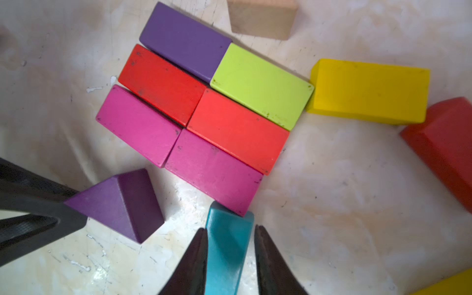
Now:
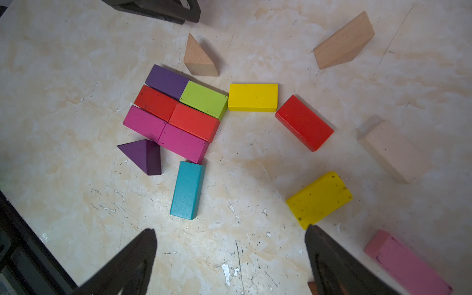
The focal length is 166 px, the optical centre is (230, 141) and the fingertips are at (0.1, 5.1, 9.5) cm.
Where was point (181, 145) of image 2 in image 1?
[213, 177]
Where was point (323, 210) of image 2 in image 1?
out of view
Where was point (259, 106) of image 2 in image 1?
[383, 113]
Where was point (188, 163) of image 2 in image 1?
[225, 213]
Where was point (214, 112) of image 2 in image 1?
[284, 118]
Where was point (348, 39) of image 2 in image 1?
out of view
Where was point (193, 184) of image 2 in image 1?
[236, 255]
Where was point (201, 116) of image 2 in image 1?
[256, 123]
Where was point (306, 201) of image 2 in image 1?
out of view
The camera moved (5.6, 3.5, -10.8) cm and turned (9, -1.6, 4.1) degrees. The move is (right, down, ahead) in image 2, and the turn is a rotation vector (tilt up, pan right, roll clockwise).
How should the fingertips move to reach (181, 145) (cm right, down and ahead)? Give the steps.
In image 1: (213, 177)
Lens distortion: small
With the camera's turn undone = (213, 177) rotated by (-9, 1.6, -4.1) degrees = (221, 206)
Disparity in y = 206 - 145 = 61 px
Pixels from centre = 206 - 141 = 65 px
Depth = (focal length × move down - pixels from centre × move ahead) / disparity = (166 × 3.5 - 65 × (-10.8)) / 61 = (581 - (-702)) / 61 = 1283 / 61 = 21.0 cm
Right of the camera = (x - centre x) × depth / focal length = (181 - 230) × 21.0 / 166 = -6.2 cm
Down from the camera = (y - centre y) × depth / focal length = (145 - 141) × 21.0 / 166 = 0.5 cm
Offset = (right, down, depth) - fingertips = (-6.2, 0.5, 21.0) - (0.1, 5.1, 9.5) = (-6.3, -4.6, 11.5) cm
Is that point where the fingertips would close? no
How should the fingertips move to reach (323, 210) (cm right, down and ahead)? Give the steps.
In image 1: out of view, so can't triangulate
Estimated depth ≈ 17.4 cm
Right of the camera ≈ 9.9 cm
Down from the camera ≈ 6.8 cm
Offset = (right, down, depth) - fingertips = (9.9, 6.8, 17.4) - (0.1, 5.1, 9.5) = (9.8, 1.7, 7.9) cm
Is that point where the fingertips would close? no
